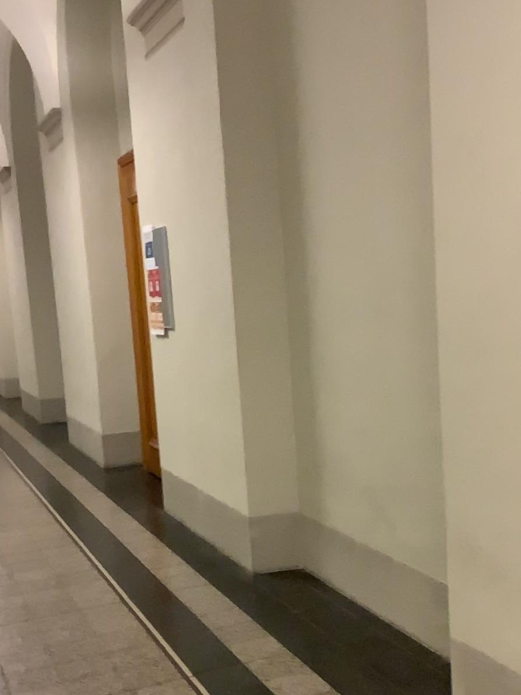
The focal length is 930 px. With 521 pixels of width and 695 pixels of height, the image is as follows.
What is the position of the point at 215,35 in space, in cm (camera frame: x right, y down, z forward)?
(-21, -150, 463)

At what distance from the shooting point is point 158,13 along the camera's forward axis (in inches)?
199

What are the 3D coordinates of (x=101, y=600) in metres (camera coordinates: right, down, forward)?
(-0.75, 1.19, 4.36)

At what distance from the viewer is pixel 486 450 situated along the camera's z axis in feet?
8.86

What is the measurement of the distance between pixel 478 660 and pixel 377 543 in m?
1.14

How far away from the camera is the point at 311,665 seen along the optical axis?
3.47 metres

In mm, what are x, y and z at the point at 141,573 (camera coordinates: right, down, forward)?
(-616, 1167, 4782)

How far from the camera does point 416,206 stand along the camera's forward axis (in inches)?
137

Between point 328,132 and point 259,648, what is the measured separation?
2201mm

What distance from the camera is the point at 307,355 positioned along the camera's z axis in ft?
14.7

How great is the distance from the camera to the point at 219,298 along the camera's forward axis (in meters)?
4.80

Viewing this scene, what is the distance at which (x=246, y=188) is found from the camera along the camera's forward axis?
15.1 ft

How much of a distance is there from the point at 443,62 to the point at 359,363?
1.52 m

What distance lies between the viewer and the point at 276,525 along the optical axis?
4.63m

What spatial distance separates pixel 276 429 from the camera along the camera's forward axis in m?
4.61
